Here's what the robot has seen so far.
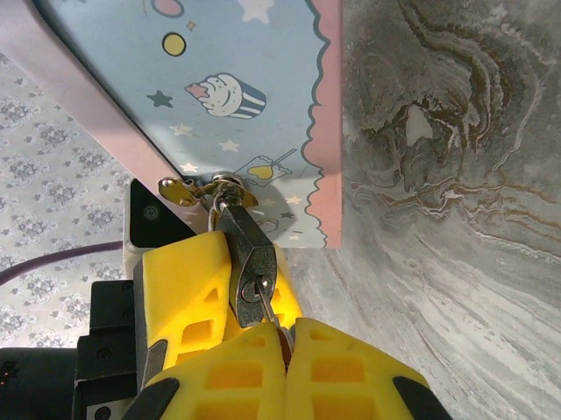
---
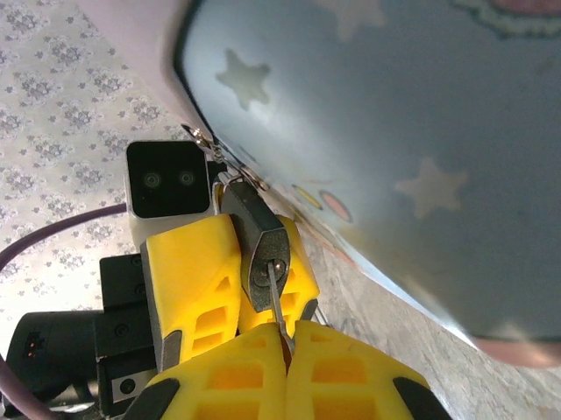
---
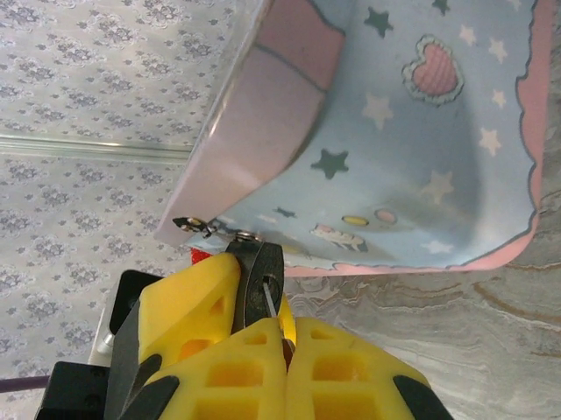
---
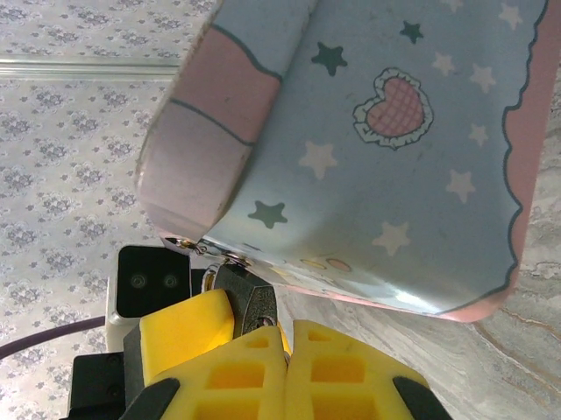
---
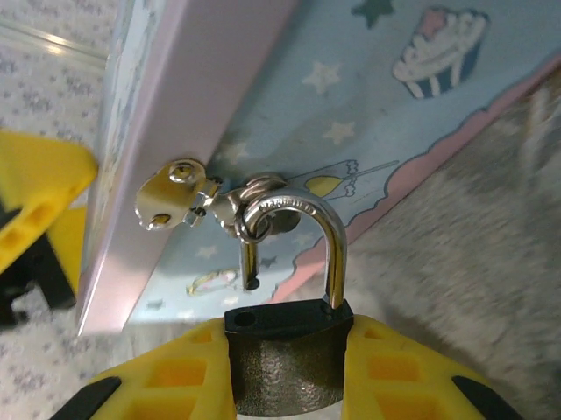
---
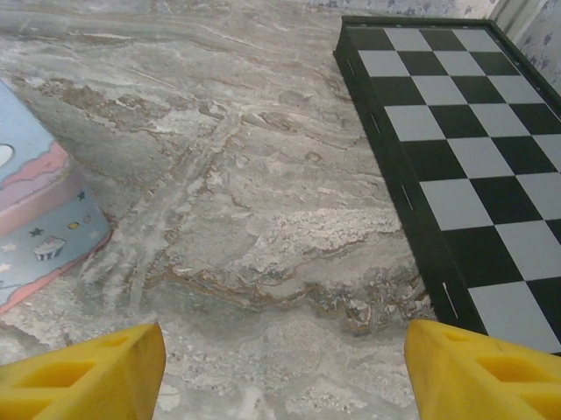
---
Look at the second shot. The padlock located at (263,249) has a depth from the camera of 9.7 cm.
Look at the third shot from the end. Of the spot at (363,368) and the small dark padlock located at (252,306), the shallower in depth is the spot at (363,368).
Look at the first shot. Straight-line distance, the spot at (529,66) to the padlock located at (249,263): 9.8 cm.
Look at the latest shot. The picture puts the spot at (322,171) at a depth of 29.1 cm.
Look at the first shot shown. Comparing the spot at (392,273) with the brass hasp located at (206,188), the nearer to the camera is the brass hasp located at (206,188).
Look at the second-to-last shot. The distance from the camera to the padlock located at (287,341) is 7.7 cm.
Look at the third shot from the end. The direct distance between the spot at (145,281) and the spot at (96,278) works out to 60.1 cm.
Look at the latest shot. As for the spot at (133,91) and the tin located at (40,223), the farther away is the spot at (133,91).
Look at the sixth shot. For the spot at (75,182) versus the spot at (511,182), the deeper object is the spot at (511,182).
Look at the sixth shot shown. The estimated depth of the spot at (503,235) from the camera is 22.4 cm.
